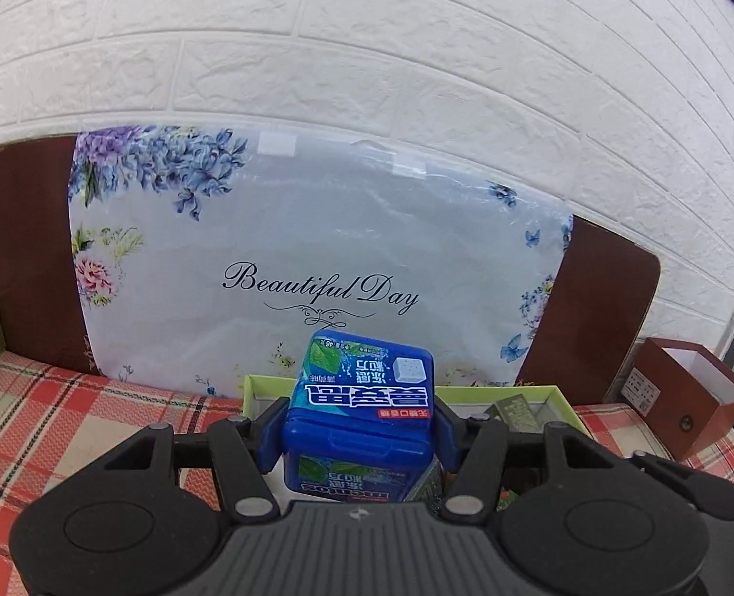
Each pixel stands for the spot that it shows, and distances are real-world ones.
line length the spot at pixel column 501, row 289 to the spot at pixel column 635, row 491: 29.7 cm
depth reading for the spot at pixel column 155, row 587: 3.2 cm
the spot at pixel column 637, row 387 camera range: 43.1 cm
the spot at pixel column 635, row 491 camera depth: 5.0 cm
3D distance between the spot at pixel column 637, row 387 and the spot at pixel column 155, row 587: 61.6 cm
